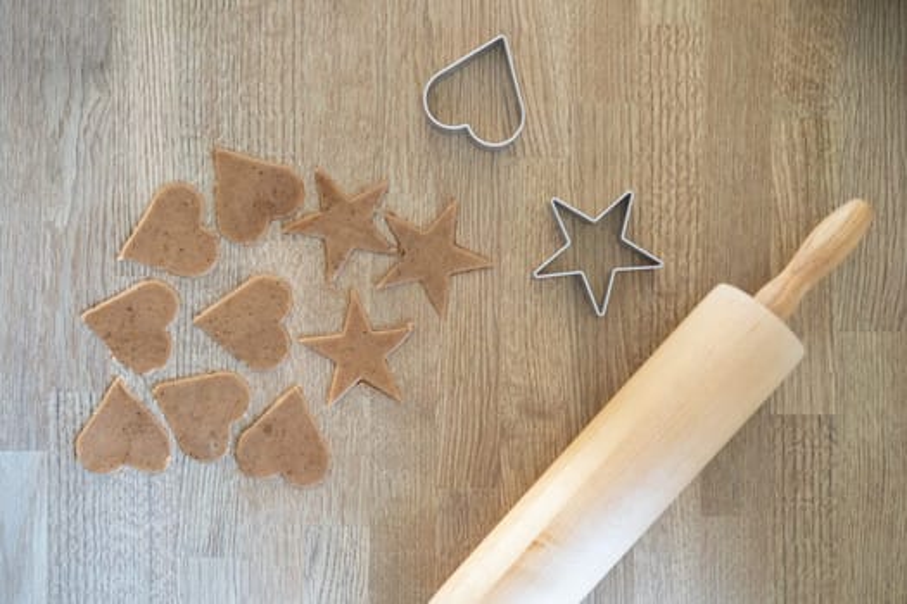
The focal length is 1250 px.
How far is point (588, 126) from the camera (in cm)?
72.8
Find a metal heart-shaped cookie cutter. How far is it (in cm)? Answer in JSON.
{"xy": [467, 126], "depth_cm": 71.6}
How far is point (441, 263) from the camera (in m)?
0.721
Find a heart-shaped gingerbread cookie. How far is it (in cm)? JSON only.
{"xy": [173, 233], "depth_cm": 71.7}
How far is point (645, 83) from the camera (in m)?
0.729
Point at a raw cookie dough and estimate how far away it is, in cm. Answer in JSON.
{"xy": [360, 352], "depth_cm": 71.9}
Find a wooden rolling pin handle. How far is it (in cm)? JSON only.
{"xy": [818, 257], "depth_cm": 68.7}
